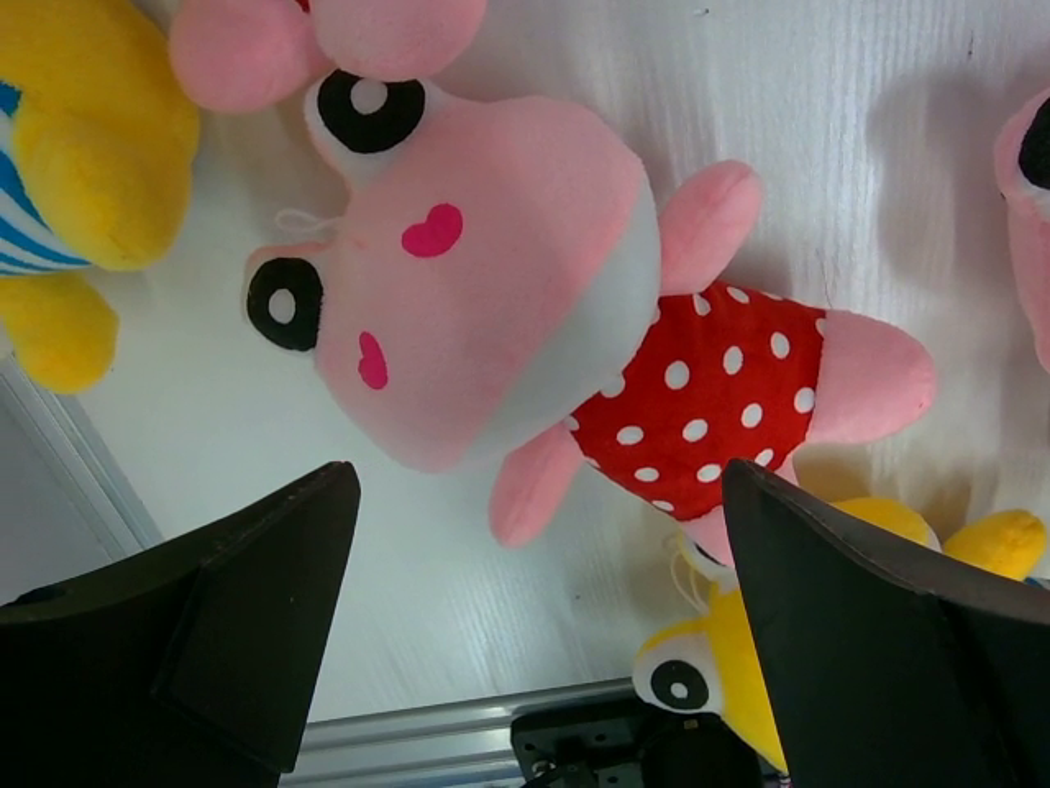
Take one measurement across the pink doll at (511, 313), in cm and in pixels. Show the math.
Actual size ≈ 18.4 cm
Endpoints: (316, 244), (870, 441)
Size in the image = √((870 - 316)² + (441 - 244)²) = 588 px
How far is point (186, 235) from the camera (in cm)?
23.1
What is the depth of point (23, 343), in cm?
19.7
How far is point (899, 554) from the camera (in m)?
0.087
